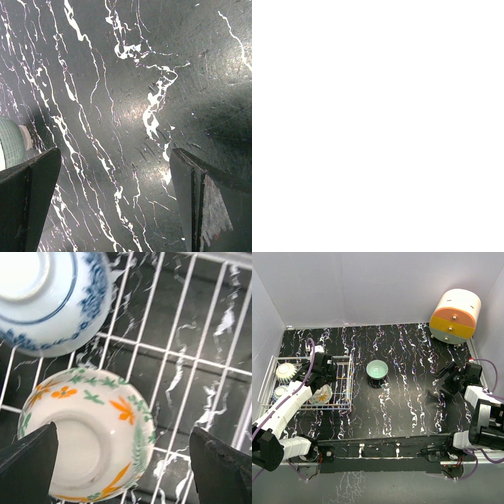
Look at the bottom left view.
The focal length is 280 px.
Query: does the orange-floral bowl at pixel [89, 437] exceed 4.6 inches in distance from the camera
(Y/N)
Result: Y.
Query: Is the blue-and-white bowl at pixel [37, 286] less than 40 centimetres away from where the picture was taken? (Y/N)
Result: Y.
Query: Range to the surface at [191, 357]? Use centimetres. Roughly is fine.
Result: ~29 centimetres.
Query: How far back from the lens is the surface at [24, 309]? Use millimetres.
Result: ~200 millimetres.
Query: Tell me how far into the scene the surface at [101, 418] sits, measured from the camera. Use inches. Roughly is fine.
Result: ~7 inches.
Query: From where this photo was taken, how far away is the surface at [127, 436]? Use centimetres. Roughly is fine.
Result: ~19 centimetres.
